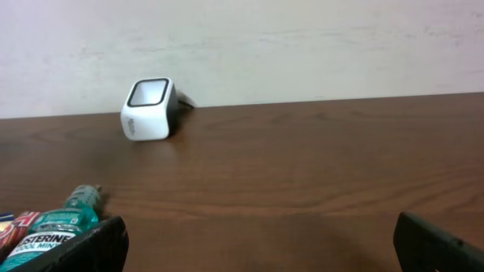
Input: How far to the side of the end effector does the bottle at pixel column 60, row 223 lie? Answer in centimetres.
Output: Left 20.8 cm.
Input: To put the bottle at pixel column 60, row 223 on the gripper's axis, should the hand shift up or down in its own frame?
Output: Down.
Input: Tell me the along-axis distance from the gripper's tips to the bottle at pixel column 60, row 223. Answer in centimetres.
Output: 14.2 cm.
